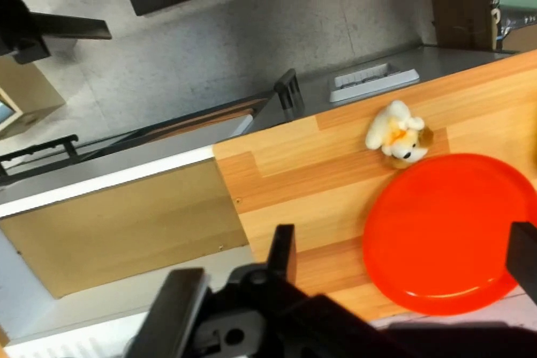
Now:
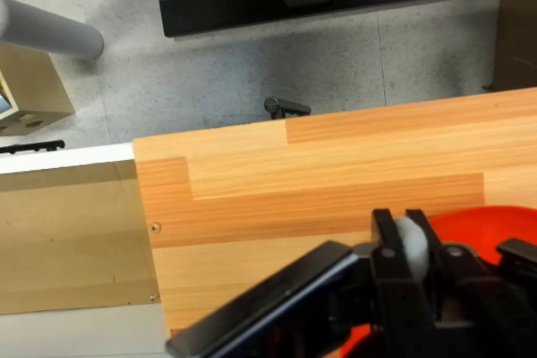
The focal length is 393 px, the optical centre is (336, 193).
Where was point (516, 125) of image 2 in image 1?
[462, 94]
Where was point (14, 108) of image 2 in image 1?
[18, 112]
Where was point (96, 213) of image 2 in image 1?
[169, 195]
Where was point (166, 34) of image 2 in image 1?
[137, 13]
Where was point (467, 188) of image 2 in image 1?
[437, 138]
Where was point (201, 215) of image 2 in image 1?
[268, 186]
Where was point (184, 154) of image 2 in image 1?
[249, 149]
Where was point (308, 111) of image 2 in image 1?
[294, 75]
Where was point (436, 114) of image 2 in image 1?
[412, 96]
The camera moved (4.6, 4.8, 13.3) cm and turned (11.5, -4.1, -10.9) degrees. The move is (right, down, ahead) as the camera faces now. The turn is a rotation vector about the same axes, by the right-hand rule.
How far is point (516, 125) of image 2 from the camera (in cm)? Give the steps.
Match in image 1: (462, 94)
Lens distortion: small
Corrected for the turn = (462, 94) rotated by (-11.5, 4.1, 10.9) degrees = (499, 201)
Parallax in y = 201 - 125 = 76 px
Pixels from centre = 201 - 193 = 8 px
Depth = (focal length × move down - pixels from centre × move ahead) / parallax = (393 × 4.8 - 8 × 13.3) / 76 = (1886.4 - 106.4) / 76 = 1780 / 76 = 23.4 cm
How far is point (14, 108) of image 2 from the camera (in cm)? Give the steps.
Match in image 1: (18, 112)
Lens distortion: small
Corrected for the turn = (18, 112) rotated by (-11.5, 4.1, 10.9) degrees = (83, 143)
Parallax in x = 83 - 14 = 69 px
Pixels from centre = 83 - 336 = -253 px
Depth = (focal length × move right - pixels from centre × move ahead) / parallax = (393 × 4.6 - (-253) × 13.3) / 69 = (1807.8 - (-3364.9)) / 69 = 5172.7 / 69 = 75.0 cm
